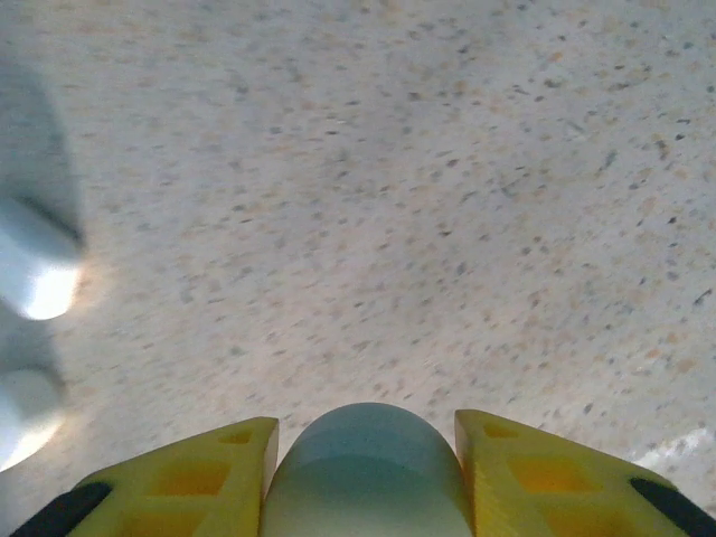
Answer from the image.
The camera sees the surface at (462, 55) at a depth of 133 mm.
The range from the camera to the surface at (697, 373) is 124 mm.
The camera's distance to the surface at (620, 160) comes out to 122 mm.
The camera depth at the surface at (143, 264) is 192 mm.
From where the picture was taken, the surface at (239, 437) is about 79 mm away.
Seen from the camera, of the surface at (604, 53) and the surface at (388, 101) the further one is the surface at (388, 101).
